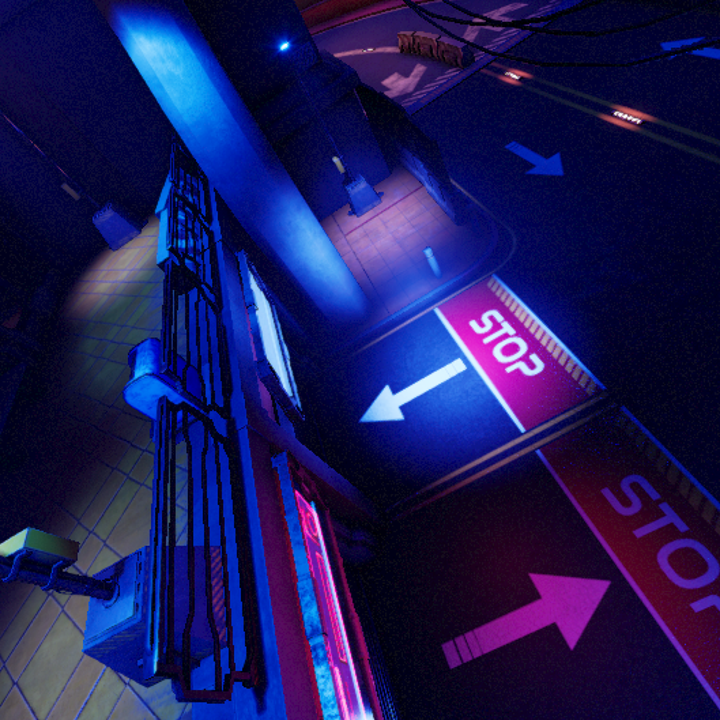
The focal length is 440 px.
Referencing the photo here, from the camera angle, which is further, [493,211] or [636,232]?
[493,211]

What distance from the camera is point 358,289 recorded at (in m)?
12.2

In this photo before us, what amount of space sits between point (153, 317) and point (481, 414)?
7.52 m

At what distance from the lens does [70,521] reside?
6.70m

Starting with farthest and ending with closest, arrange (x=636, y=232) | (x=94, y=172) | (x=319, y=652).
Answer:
(x=94, y=172) > (x=636, y=232) > (x=319, y=652)

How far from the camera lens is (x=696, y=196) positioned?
10498mm

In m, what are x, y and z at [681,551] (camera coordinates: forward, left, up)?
(7.03, -4.93, -2.95)

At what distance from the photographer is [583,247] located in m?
11.1

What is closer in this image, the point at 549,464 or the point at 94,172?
the point at 549,464

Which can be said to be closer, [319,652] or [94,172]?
[319,652]

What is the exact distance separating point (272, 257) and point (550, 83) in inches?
506

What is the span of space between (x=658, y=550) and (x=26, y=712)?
894 cm

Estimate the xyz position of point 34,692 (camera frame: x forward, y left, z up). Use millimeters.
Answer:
(5212, 3938, -4006)

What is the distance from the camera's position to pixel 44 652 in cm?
549

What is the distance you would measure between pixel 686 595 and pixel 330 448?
7.10m

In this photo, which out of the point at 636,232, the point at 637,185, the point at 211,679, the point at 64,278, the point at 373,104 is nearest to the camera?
the point at 211,679

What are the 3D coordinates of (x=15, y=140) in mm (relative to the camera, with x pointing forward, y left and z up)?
(11455, 9539, 6062)

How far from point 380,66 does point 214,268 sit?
2217 cm

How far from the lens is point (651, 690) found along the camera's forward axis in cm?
635

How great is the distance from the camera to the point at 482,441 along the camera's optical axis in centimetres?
938

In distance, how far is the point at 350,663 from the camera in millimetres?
4705

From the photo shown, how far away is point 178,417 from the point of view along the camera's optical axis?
664 centimetres

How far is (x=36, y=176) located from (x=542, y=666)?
1668 cm
